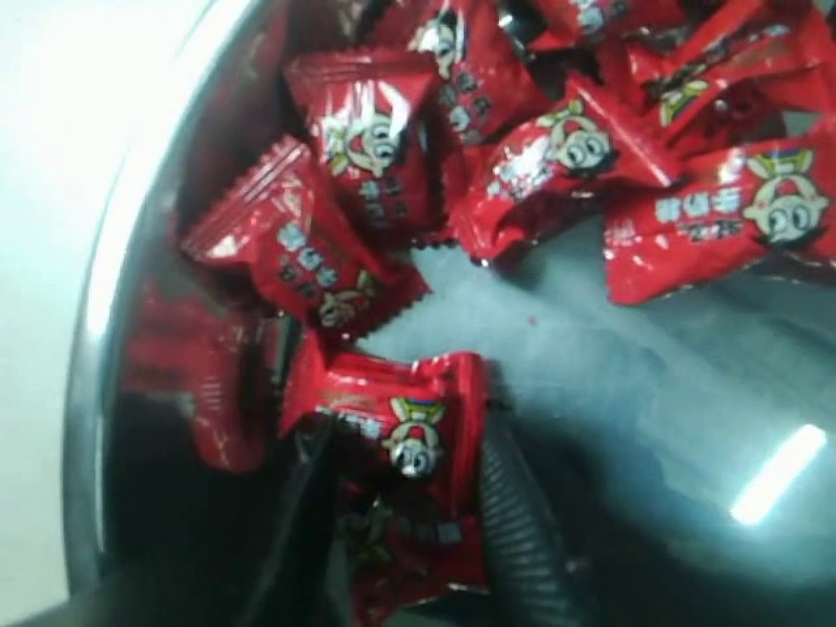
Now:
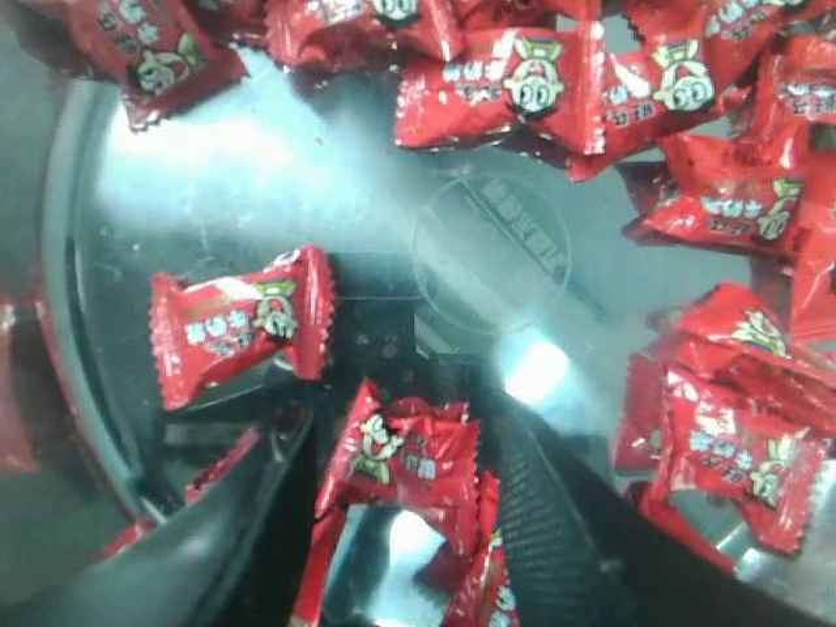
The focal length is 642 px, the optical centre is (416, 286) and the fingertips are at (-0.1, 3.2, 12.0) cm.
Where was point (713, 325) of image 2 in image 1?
out of view
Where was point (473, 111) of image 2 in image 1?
[708, 252]
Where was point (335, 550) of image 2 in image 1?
out of view
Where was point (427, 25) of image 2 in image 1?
[628, 158]
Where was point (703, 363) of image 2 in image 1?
out of view
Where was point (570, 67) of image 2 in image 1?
[829, 175]
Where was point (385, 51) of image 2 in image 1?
[583, 205]
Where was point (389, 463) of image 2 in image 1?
out of view
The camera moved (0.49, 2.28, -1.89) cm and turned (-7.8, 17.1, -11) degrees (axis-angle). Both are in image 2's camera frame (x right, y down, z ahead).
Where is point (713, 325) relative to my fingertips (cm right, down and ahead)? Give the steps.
Same point in image 1: out of view, so can't triangulate
Estimated depth ≈ 14.2 cm
Right of the camera = (x - centre x) × depth / focal length = (713 - 416) × 14.2 / 642 = 6.6 cm
Down from the camera = (y - centre y) × depth / focal length = (325 - 286) × 14.2 / 642 = 0.9 cm
Offset = (right, down, depth) - fingertips = (6.6, 0.9, 14.2) - (-0.1, 3.2, 12.0) = (6.7, -2.3, 2.2) cm
Between the fingers? no
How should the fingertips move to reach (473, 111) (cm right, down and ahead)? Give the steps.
Same point in image 1: (708, 252)
Lens distortion: small
Corrected for the turn = (708, 252) rotated by (7.8, -17.1, 11) degrees = (511, 205)
Parallax in y = 205 - 111 = 94 px
Pixels from centre = 205 - 286 = -81 px
Depth = (focal length × move down - pixels from centre × move ahead) / parallax = (642 × 2.28 - (-81) × (-1.89)) / 94 = (1463.76 - 153.09) / 94 = 1310.67 / 94 = 13.9 cm
Right of the camera = (x - centre x) × depth / focal length = (473 - 416) × 13.9 / 642 = 1.2 cm
Down from the camera = (y - centre y) × depth / focal length = (111 - 286) × 13.9 / 642 = -3.8 cm
Offset = (right, down, depth) - fingertips = (1.2, -3.8, 13.9) - (-0.1, 3.2, 12.0) = (1.3, -7.0, 1.9) cm
Between the fingers? no
